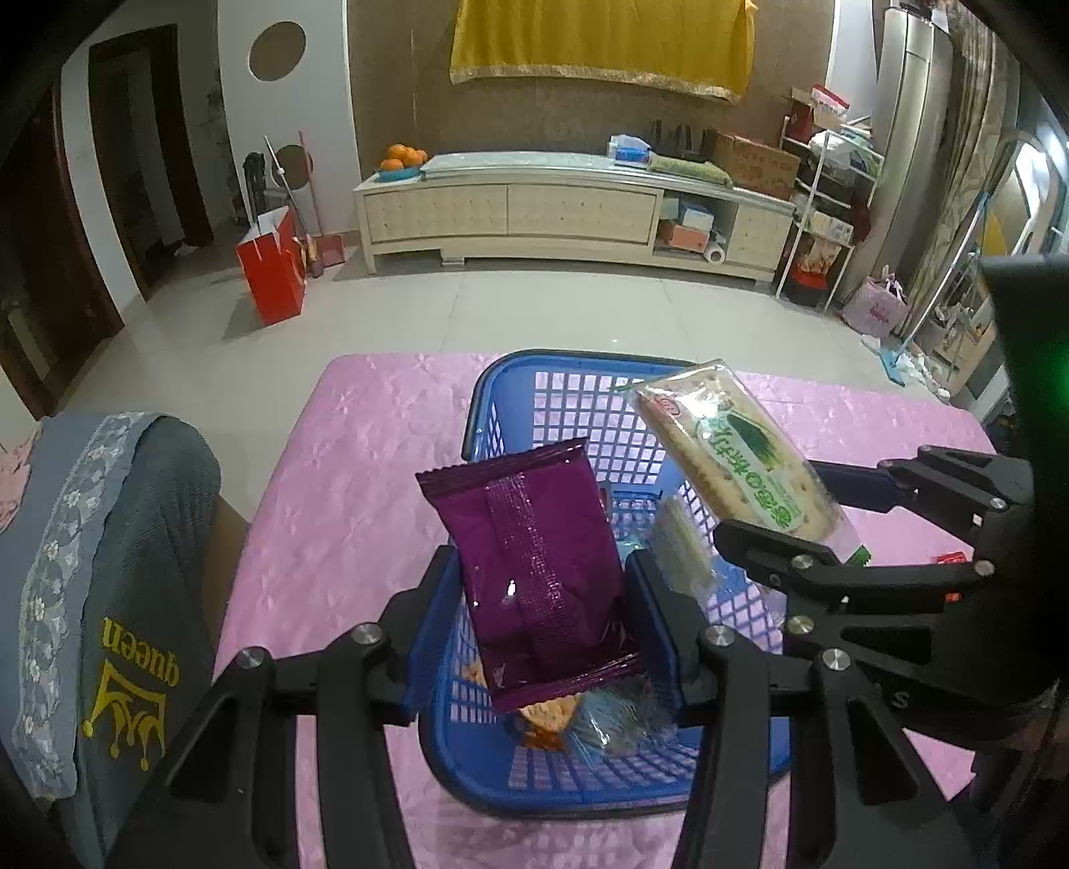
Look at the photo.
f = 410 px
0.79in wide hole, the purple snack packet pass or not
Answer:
no
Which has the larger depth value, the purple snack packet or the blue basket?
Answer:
blue basket
